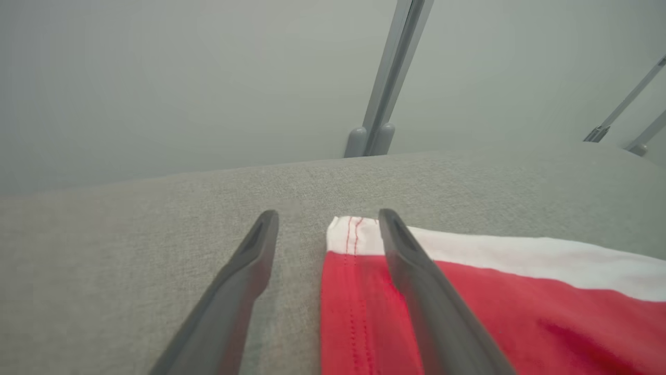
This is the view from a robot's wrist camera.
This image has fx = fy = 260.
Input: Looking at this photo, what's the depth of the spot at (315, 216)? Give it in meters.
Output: The depth is 0.167 meters.
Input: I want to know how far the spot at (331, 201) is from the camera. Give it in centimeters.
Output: Depth: 18.1 centimeters.
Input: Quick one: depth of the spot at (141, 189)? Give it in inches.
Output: I'd say 6.3 inches.
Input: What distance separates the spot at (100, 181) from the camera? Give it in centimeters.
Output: About 38.8 centimeters.
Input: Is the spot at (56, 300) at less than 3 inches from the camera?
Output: Nope.
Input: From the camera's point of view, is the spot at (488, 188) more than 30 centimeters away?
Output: Nope.
